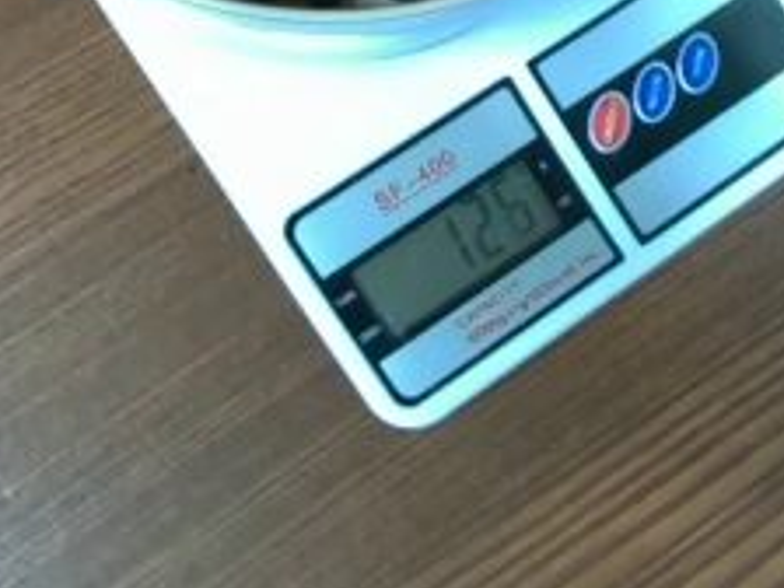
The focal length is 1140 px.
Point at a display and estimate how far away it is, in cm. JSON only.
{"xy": [495, 222], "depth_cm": 28.7}
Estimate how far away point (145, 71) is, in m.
0.294
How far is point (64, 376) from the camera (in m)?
0.282
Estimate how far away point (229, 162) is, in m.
0.272
